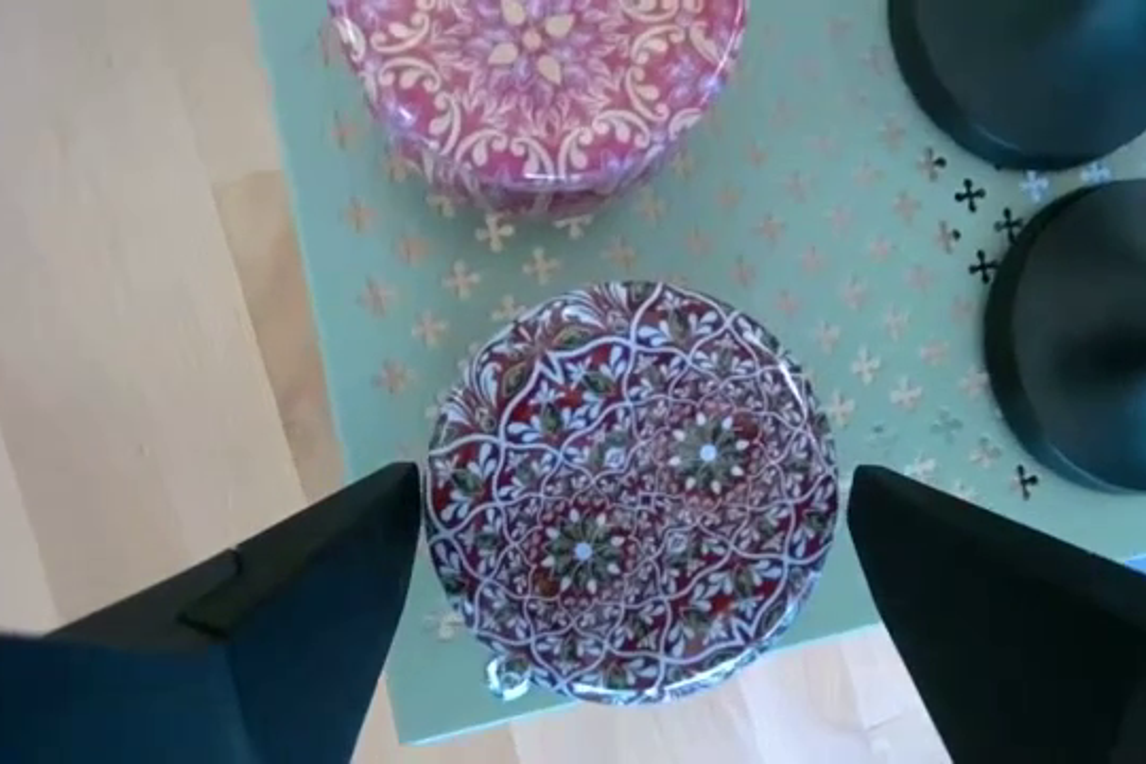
For a two-finger grasp, how wide is the round patterned bowl near (631, 476)? In m, please.
0.059m

